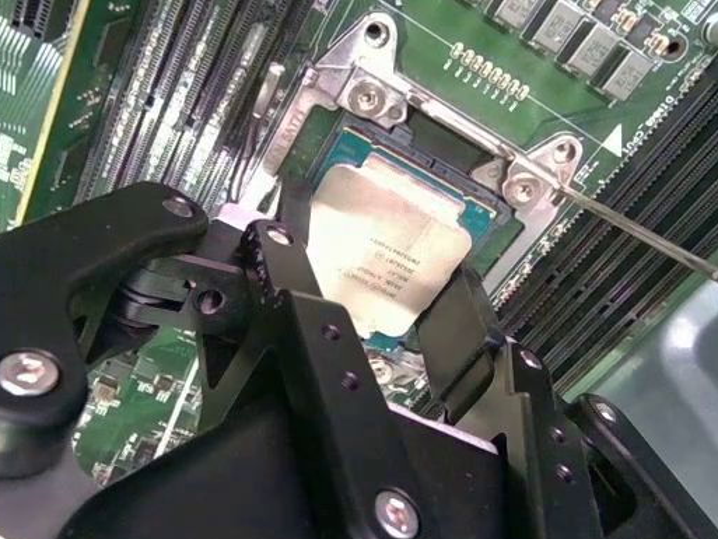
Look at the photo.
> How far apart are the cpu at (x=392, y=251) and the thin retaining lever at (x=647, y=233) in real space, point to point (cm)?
About 7.0 cm
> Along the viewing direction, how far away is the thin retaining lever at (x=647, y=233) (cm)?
About 15.2 cm
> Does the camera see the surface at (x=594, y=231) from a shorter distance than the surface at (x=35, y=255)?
Nope
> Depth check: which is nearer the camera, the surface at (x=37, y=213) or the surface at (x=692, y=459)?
The surface at (x=37, y=213)
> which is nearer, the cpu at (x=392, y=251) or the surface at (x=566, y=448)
The surface at (x=566, y=448)
